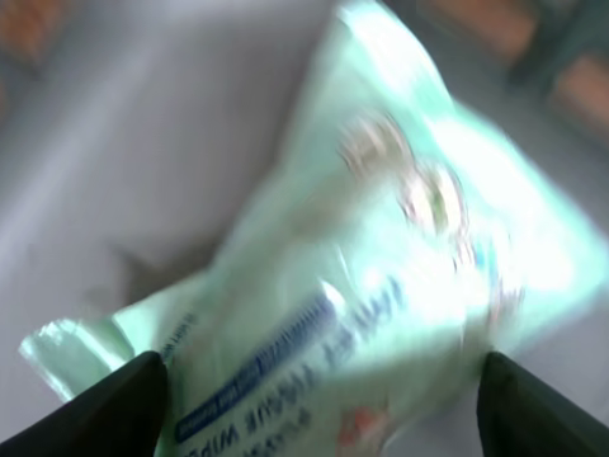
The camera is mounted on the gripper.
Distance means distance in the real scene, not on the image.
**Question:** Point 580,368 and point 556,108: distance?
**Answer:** 3.4 in

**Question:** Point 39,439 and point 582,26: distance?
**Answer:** 7.3 in

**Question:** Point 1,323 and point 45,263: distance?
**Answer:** 1.0 in

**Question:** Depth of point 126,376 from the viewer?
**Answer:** 3.3 in

